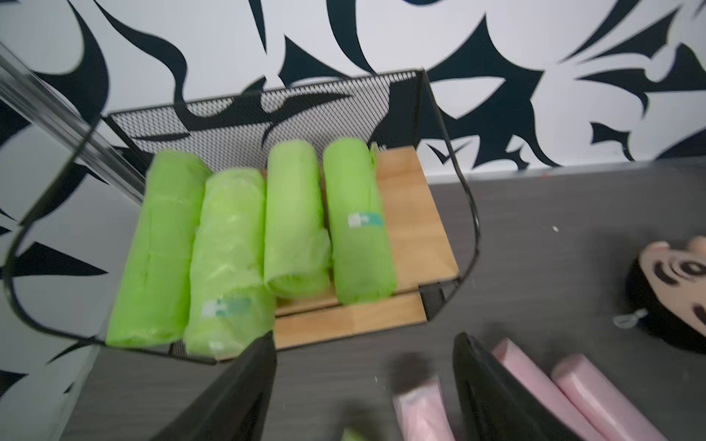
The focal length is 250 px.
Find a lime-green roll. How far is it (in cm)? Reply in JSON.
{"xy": [298, 242], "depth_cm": 18.0}
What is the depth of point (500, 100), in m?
0.39
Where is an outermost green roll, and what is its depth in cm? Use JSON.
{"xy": [231, 316], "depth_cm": 15.8}
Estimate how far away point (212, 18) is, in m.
0.28
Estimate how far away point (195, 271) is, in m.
0.17
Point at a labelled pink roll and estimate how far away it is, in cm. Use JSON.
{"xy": [584, 384], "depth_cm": 26.7}
